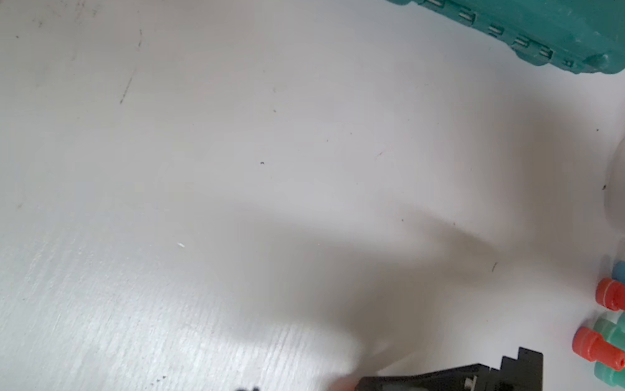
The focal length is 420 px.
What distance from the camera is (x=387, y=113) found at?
0.804ft

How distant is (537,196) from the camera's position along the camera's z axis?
32.4cm

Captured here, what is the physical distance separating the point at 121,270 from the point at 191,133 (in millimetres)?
66

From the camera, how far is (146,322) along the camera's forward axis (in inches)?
8.08

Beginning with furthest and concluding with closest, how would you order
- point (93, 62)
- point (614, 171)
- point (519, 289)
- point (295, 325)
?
point (614, 171)
point (519, 289)
point (295, 325)
point (93, 62)

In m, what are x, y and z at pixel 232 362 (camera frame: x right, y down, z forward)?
(-0.042, 0.083, 0.230)

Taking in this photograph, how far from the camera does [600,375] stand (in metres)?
0.41

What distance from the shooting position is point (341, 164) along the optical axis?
0.24 meters

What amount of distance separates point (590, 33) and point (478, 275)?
6.59 inches

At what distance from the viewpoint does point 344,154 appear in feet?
0.78

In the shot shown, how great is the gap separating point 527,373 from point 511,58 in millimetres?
192

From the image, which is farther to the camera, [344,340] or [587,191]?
[587,191]

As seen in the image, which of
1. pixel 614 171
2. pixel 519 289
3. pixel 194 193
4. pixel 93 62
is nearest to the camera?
pixel 93 62

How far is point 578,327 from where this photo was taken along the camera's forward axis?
38.8 centimetres

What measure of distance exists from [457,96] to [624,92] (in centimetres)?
20.5

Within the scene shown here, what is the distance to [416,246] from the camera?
27.5cm

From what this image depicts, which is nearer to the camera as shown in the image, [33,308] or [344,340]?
[33,308]

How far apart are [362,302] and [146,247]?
0.13 metres

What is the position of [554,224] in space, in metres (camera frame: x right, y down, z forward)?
(0.203, 0.023, 0.341)

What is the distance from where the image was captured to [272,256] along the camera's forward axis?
22.9cm

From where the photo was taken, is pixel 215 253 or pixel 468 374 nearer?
pixel 215 253

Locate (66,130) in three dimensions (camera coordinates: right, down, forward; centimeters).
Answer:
(-10.0, -2.6, 17.6)

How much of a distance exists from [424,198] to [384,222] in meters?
0.03
